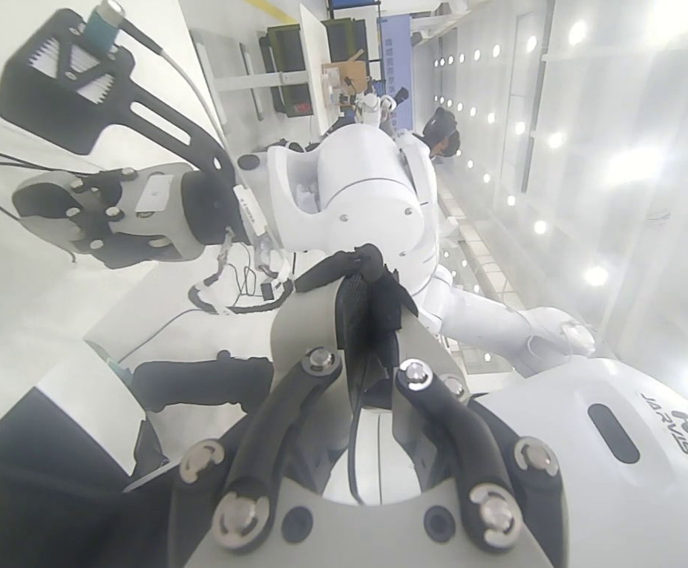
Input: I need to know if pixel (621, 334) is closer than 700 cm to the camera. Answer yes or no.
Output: Yes.
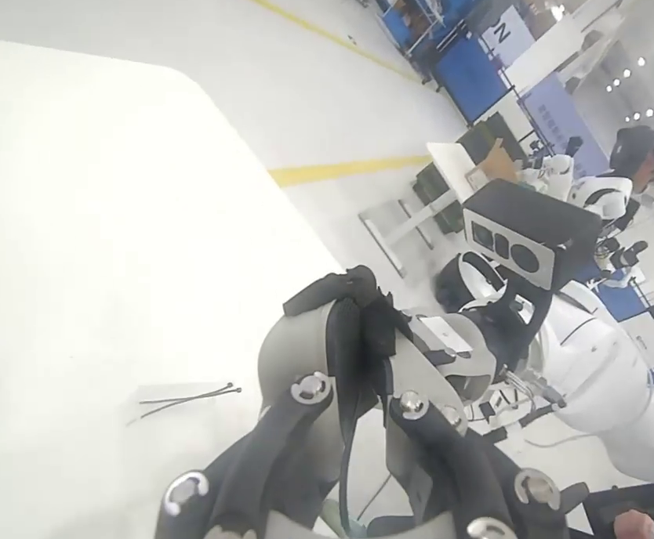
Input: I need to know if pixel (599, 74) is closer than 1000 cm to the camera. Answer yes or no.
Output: Yes.
